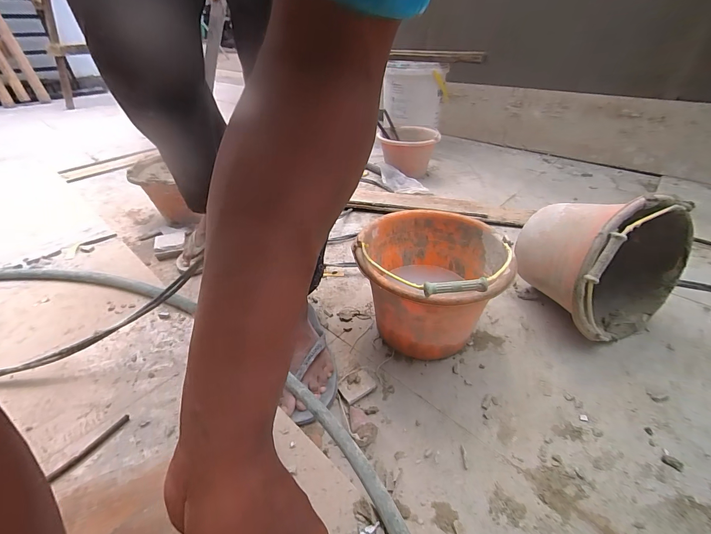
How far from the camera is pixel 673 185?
112.1 centimetres

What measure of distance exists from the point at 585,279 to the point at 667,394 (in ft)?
0.846

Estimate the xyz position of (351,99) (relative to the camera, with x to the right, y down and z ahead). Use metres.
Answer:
(-0.002, -0.097, 0.189)

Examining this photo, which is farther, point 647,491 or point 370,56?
point 647,491

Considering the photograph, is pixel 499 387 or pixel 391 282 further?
pixel 499 387

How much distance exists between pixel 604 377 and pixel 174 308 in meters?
0.777

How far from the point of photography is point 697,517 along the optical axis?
0.433 metres

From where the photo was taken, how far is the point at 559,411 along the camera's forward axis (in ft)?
1.746

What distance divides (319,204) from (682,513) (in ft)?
2.064

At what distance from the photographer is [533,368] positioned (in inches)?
23.55

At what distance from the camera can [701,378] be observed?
606mm

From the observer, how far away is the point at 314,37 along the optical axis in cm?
17.6

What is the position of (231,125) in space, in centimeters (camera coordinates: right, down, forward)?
(-7.6, -8.6, 19.9)

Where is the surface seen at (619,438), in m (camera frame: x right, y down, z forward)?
(0.403, 0.261, 0.497)

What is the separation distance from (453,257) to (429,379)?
253mm

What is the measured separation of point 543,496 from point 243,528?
46.4 centimetres

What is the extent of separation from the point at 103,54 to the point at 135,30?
6.1cm

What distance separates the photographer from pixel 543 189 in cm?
120.5

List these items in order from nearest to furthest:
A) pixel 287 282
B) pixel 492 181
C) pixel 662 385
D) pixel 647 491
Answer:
1. pixel 287 282
2. pixel 647 491
3. pixel 662 385
4. pixel 492 181

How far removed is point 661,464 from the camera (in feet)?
1.557

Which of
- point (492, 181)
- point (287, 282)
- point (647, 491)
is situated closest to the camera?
point (287, 282)

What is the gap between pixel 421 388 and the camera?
1.848ft

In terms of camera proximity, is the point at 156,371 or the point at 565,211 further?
the point at 565,211
